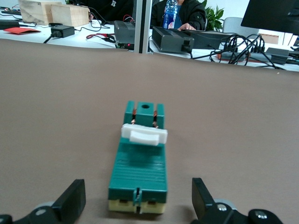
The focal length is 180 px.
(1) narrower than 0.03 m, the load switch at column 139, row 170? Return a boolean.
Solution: False
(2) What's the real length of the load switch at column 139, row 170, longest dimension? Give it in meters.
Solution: 0.105 m
